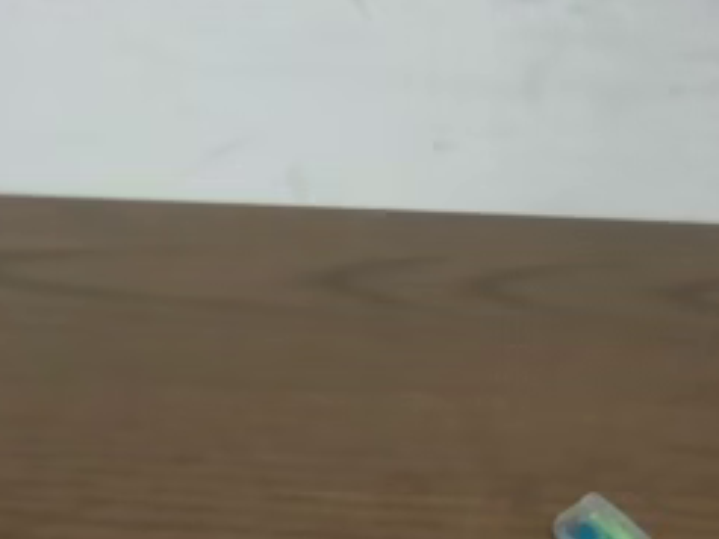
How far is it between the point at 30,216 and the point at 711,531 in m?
0.43

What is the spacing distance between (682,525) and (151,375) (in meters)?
0.24

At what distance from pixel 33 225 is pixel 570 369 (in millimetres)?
328

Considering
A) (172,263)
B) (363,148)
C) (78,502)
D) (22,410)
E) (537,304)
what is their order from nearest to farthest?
(78,502)
(22,410)
(537,304)
(172,263)
(363,148)

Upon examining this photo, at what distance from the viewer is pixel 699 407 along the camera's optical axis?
0.42 meters

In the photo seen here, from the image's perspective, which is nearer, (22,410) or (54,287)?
(22,410)

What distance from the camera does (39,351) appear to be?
1.530 ft

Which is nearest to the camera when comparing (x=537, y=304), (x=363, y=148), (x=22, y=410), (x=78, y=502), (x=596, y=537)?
(x=596, y=537)

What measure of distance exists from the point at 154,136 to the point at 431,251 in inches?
7.16

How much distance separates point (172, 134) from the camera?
1.981 ft

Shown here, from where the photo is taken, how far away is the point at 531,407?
424 millimetres

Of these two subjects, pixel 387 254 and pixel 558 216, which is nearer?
pixel 387 254

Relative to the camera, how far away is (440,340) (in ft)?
1.57

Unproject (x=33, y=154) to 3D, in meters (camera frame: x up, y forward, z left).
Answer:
(0.067, 0.617, 0.193)

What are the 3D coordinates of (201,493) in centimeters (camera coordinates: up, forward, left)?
(-8.7, 37.4, 6.0)

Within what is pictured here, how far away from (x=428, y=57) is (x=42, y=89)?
0.741 ft

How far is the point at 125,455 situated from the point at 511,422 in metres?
0.16

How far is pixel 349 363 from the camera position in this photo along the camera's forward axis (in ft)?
1.50

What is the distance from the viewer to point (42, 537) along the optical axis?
1.160 feet

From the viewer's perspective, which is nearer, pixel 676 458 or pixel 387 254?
pixel 676 458

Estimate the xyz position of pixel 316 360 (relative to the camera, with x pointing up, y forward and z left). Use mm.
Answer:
(-44, 461, 19)

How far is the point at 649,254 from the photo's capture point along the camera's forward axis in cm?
57.0

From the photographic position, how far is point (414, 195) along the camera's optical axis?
61.1 cm
